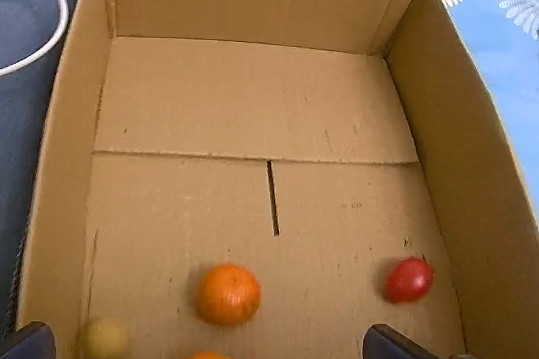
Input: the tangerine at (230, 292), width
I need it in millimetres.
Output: Something like 37 millimetres.
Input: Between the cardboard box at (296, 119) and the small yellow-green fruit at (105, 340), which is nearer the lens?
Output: The small yellow-green fruit is closer to the camera.
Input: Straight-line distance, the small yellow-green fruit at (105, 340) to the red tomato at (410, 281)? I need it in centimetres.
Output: Estimated: 19.9 centimetres.
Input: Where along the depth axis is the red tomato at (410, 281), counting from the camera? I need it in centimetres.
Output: The depth is 29.5 centimetres.
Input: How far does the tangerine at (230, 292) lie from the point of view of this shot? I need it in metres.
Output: Around 0.273 metres.
